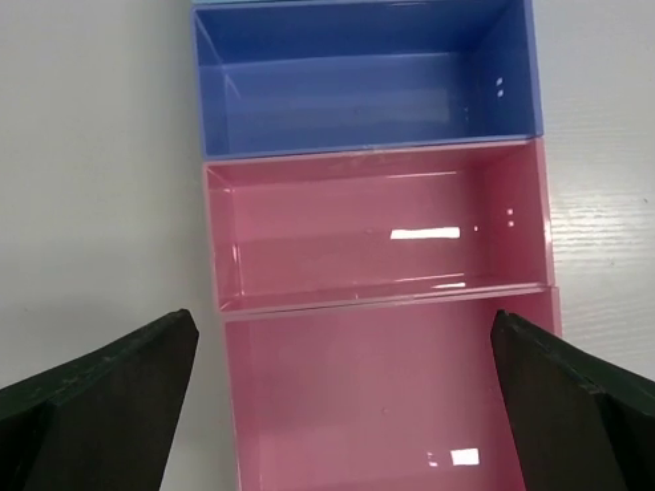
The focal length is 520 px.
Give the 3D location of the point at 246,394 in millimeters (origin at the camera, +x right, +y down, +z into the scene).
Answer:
(-44, 82, 289)

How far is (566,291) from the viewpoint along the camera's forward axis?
322mm

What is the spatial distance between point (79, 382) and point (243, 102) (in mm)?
249

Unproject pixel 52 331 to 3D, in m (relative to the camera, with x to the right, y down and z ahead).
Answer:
(-0.163, 0.051, 0.319)

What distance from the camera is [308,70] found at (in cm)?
32.0

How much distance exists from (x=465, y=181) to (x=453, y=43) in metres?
0.08

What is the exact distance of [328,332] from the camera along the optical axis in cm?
31.7

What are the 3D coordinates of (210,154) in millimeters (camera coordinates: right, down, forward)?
(-57, -45, 262)

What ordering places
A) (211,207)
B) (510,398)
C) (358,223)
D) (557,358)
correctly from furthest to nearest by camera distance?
(358,223) > (211,207) > (510,398) > (557,358)

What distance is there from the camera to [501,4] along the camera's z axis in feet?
0.86

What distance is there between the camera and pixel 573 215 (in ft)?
1.06

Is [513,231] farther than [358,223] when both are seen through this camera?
No

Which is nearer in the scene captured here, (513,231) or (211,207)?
(211,207)

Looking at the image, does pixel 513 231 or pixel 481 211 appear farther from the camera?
pixel 481 211

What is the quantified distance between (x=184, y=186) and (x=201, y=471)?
0.17 meters

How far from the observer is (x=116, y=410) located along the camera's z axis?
0.348ft

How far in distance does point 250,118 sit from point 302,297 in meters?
0.11

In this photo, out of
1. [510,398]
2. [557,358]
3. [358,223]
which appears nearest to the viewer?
[557,358]

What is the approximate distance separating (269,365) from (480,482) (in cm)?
15.2

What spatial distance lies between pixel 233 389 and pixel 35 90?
21.7 centimetres

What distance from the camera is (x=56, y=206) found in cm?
32.0

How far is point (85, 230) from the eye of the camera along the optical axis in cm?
32.0

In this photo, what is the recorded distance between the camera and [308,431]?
316 millimetres
